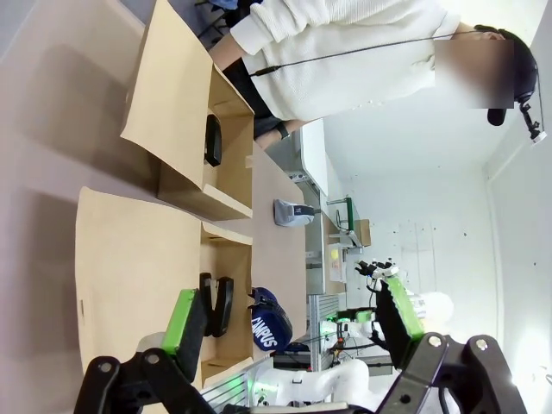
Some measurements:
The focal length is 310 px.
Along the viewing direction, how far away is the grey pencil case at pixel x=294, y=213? About 100 cm
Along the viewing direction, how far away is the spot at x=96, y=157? About 36 cm
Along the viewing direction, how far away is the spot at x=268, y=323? About 73 cm
